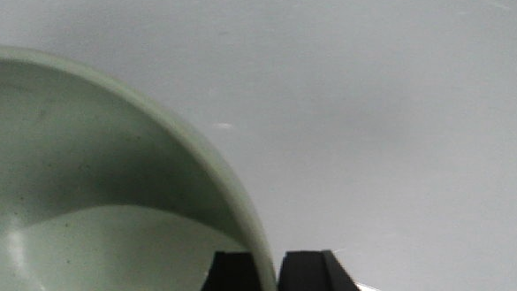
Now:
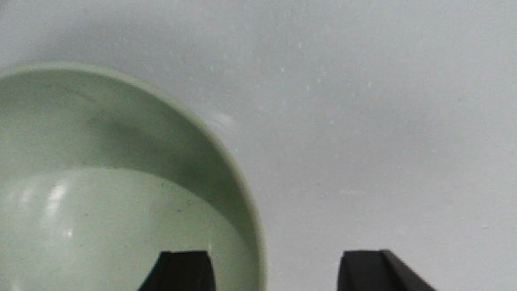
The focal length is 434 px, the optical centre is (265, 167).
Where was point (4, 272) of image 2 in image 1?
out of view
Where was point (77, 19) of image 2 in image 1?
out of view
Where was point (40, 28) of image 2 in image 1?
out of view
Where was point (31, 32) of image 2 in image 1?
out of view
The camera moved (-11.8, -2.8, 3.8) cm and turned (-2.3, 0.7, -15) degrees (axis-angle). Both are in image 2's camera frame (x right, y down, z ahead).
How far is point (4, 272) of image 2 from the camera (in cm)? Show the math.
Match in image 1: out of view, so can't triangulate
Depth ≈ 17.9 cm
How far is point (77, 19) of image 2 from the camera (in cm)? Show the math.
Match in image 1: out of view, so can't triangulate
Depth ≈ 19.8 cm
